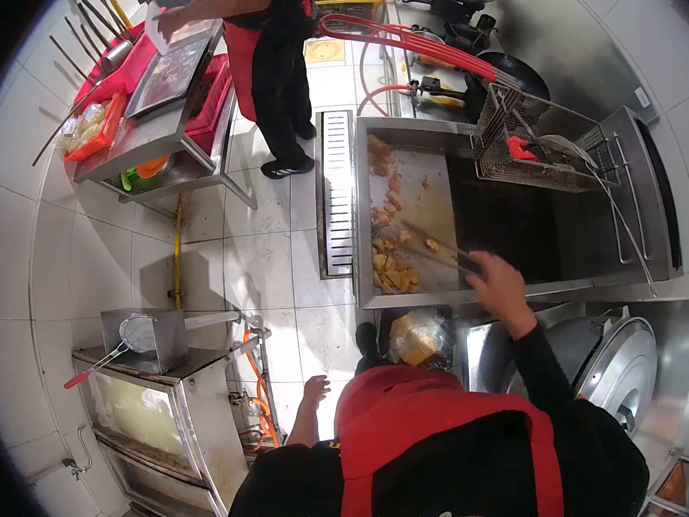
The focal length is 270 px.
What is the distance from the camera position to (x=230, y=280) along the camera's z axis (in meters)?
1.38

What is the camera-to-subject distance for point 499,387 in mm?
689

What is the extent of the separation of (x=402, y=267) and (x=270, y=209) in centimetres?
107.6

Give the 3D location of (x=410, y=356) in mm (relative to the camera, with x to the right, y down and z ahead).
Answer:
(249, 378, 950)

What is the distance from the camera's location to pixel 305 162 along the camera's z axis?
136.2 cm

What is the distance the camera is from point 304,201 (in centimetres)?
142.3

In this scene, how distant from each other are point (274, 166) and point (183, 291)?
0.88 metres

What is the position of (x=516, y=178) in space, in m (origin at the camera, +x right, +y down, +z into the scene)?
(0.344, -0.166, 0.440)

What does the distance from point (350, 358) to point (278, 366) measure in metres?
0.38

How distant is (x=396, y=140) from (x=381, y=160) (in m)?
0.07

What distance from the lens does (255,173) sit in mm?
1437

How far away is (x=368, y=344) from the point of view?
4.368 feet

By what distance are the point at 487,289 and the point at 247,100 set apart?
0.99m

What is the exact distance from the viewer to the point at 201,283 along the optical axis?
4.485 feet

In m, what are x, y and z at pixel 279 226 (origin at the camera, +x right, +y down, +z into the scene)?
(-0.353, -0.170, 1.401)

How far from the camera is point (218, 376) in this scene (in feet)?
2.32

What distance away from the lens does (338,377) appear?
1.30 metres
